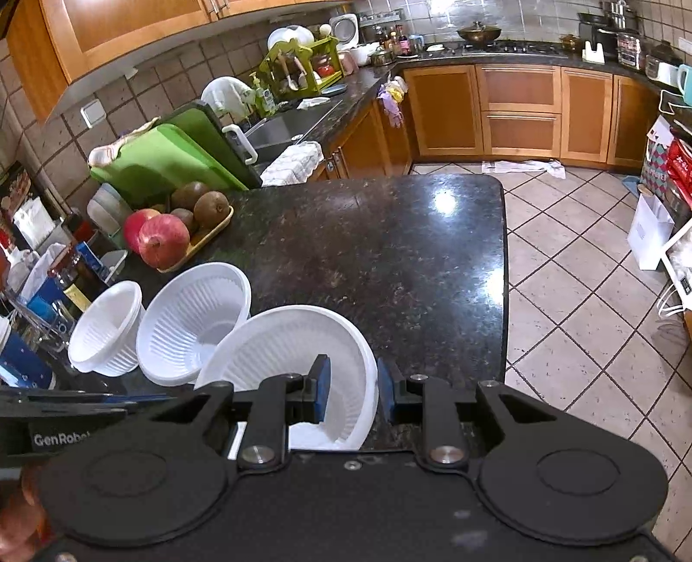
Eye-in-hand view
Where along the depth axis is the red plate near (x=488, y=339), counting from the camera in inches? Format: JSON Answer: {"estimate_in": null}
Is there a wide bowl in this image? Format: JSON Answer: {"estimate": true}
